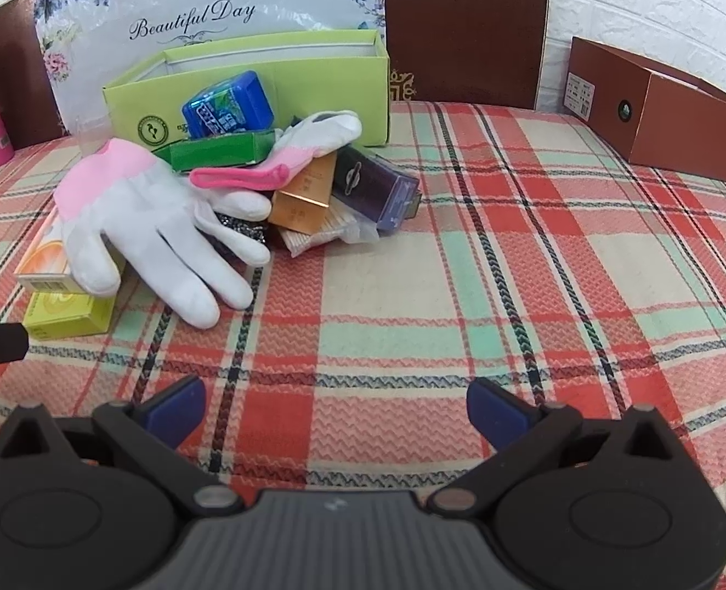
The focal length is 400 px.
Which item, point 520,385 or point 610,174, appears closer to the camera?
point 520,385

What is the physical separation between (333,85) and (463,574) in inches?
13.88

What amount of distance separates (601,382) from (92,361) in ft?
0.937

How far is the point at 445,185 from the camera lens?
328 mm

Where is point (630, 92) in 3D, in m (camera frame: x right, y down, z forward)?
(0.296, -0.213, 0.330)

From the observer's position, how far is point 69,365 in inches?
7.50

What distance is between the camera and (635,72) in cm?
31.0

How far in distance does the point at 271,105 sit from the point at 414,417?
11.36 inches

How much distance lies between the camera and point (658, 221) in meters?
0.303

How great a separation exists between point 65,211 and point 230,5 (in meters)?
0.344

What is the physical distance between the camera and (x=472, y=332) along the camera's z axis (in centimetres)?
22.1

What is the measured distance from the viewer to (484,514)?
0.057 metres

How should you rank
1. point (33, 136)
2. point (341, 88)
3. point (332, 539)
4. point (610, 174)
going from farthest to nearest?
point (33, 136), point (610, 174), point (341, 88), point (332, 539)

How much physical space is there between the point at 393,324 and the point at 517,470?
16.0 cm

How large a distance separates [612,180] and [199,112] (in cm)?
38.7

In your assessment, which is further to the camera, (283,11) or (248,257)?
(283,11)

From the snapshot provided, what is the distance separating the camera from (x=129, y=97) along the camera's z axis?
1.010ft

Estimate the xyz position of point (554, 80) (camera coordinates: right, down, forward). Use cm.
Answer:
(27.4, -29.4, 46.7)

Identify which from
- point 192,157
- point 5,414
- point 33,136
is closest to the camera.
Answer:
point 5,414

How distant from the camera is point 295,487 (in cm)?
15.6

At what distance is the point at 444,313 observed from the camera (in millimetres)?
231

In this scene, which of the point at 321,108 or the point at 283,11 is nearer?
the point at 321,108

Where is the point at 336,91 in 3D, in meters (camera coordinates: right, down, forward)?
(-0.021, -0.176, 0.322)
